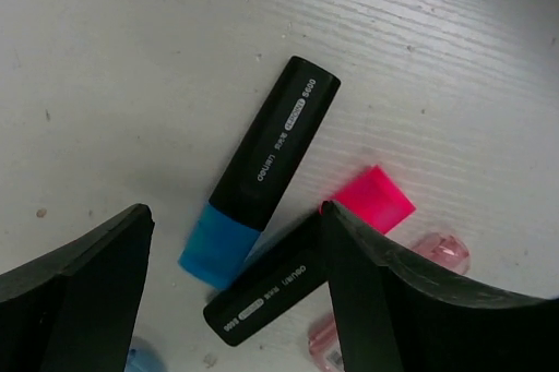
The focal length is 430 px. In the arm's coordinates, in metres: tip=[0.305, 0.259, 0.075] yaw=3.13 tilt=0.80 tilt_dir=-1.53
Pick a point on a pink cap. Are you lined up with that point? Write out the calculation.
Pink cap: pixel (371, 195)
Where the gripper would land if lowered vertically: (244, 195)
Error right in the image ≈ 0.053 m
Error up in the image ≈ -0.001 m
Image right, in the arm's axes = (cos(yaw), sin(yaw)) = (cos(3.13), sin(3.13)) = (-1.000, 0.012)
Image up, in the arm's axes = (-sin(yaw), cos(yaw)) = (-0.012, -1.000)
Move = error right * image right + error up * image up = 0.053 * (-1.000, 0.012) + (-0.001) * (-0.012, -1.000) = (-0.053, 0.002) m
Goal = tip + move = (0.305, 0.259) + (-0.053, 0.002) = (0.252, 0.261) m
Length of the move = sqrt((-0.053)^2 + 0.002^2) = 0.053 m
Lined up (within 0.02 m)? 0.053 >= 0.02, so no
